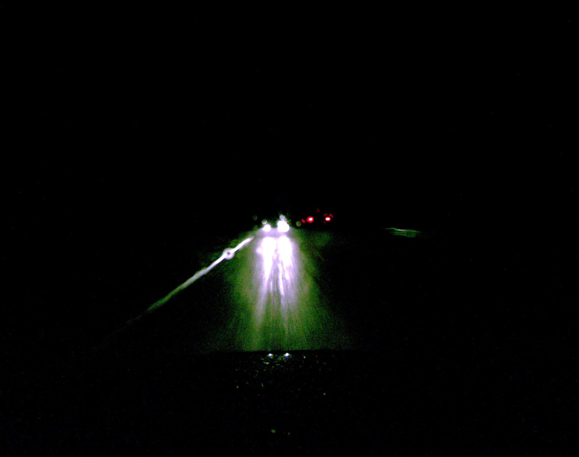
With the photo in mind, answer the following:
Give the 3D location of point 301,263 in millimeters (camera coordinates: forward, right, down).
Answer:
(9383, 405, 1227)

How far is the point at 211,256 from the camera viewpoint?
33.7 feet

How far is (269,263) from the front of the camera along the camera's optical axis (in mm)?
9743

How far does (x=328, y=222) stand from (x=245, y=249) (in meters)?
10.5

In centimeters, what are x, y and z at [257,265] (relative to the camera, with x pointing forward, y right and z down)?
(944, -115, 132)

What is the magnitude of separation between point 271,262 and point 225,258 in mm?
2181

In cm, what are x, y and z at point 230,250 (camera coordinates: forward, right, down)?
(1292, -292, 108)

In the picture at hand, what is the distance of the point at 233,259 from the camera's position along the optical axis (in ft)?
35.8

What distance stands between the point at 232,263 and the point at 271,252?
9.31 feet

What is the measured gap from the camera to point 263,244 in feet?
55.7

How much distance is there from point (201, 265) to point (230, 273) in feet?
3.15

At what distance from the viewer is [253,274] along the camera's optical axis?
785 centimetres

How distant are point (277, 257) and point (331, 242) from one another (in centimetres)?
624

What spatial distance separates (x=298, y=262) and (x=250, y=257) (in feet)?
8.79

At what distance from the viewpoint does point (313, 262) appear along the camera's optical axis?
939 centimetres

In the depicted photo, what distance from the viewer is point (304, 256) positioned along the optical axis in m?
10.8

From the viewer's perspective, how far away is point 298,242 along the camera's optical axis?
16745 millimetres

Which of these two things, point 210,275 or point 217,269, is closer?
point 210,275

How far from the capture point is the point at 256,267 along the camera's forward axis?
29.8ft
